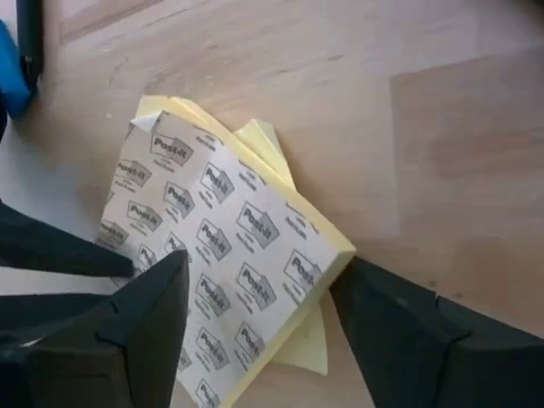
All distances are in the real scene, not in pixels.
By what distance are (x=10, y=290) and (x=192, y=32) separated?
0.161 m

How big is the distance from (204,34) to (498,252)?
0.101 meters

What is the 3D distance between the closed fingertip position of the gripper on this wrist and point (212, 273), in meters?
0.021

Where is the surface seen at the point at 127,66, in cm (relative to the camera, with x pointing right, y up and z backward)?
(-5.3, 5.0, -13.0)

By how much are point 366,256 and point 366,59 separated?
0.051 metres

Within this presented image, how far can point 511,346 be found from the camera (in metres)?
0.060

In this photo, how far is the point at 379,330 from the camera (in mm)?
83

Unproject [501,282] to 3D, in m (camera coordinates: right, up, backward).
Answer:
(0.052, -0.018, -0.090)

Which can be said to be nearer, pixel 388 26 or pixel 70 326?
pixel 70 326

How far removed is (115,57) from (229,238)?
0.268 feet

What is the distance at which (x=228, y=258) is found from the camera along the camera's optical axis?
115mm

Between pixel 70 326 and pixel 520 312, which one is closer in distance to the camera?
pixel 70 326

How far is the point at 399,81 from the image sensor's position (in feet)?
0.311

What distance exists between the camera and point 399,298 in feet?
0.254

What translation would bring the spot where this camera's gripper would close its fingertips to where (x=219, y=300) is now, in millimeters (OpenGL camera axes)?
(-16, -13, -8)

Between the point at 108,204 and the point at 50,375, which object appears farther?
the point at 108,204

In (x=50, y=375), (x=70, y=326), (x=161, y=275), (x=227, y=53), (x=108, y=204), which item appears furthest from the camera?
(x=108, y=204)

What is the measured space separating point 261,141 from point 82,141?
0.081 m

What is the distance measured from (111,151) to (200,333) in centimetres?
7.6

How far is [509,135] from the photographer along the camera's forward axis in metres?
0.087

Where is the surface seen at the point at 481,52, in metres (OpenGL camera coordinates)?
(0.047, 0.034, -0.088)

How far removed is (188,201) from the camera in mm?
121

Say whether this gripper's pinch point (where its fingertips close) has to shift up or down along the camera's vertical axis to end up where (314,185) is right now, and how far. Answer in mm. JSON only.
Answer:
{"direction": "up", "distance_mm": 23}

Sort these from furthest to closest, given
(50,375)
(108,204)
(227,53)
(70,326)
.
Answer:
(108,204) → (227,53) → (70,326) → (50,375)

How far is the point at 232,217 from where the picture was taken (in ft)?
0.371

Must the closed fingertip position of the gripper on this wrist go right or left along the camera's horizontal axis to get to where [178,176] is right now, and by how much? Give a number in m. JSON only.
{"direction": "left", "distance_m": 0.031}

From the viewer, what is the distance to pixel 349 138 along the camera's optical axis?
10.1cm
